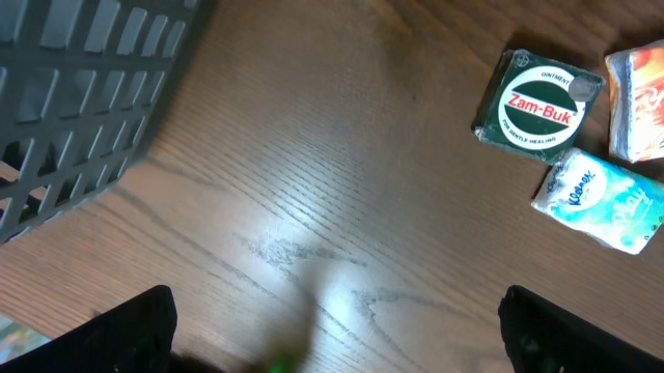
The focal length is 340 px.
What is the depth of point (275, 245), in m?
0.31
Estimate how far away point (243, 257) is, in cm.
31.8
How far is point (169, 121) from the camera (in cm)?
29.4
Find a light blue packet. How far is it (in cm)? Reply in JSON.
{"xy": [600, 198], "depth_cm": 23.3}
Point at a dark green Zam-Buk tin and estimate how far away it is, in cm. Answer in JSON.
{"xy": [543, 92], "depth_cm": 22.6}
